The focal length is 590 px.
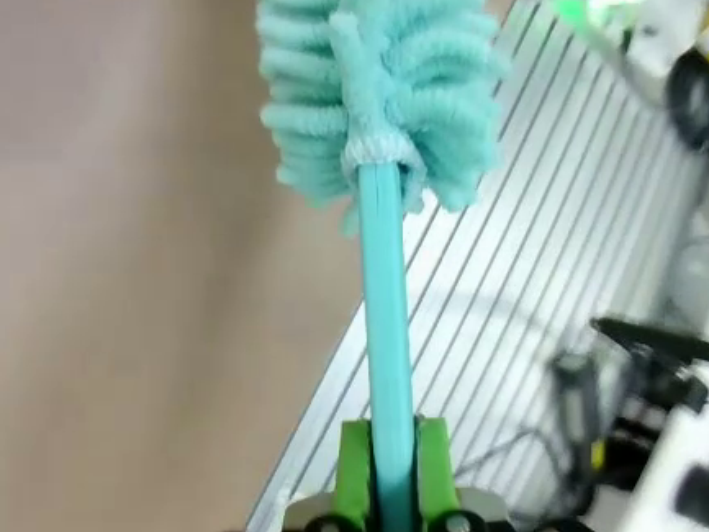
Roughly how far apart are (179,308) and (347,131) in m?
0.24

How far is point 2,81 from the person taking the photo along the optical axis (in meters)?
0.28

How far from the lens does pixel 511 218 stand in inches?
24.79

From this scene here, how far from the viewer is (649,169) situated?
726 millimetres

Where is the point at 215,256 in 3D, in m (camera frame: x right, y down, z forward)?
(-0.084, -0.006, 0.353)

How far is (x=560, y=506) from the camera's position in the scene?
28.32 inches

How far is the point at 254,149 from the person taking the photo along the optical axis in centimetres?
35.5

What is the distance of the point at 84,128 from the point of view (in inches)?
12.16

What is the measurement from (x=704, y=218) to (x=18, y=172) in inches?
33.97

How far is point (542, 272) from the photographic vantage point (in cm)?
65.9

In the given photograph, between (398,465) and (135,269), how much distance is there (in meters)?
0.25

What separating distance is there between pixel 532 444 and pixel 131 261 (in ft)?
1.78

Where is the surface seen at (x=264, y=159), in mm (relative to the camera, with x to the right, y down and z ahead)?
(-55, -65, 359)

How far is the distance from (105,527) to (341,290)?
0.730 feet

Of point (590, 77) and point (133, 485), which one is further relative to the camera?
point (590, 77)

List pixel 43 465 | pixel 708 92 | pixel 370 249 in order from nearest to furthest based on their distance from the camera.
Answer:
pixel 370 249
pixel 43 465
pixel 708 92

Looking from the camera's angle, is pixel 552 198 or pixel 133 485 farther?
pixel 552 198

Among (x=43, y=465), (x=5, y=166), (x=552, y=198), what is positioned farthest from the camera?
(x=552, y=198)

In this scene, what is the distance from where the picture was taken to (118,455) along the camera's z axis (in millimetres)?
337

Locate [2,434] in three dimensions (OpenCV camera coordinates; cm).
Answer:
(-21.0, 9.9, 30.3)

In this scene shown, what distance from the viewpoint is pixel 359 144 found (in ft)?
0.42

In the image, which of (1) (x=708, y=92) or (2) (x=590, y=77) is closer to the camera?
(2) (x=590, y=77)

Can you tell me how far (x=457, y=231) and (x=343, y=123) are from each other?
479 millimetres
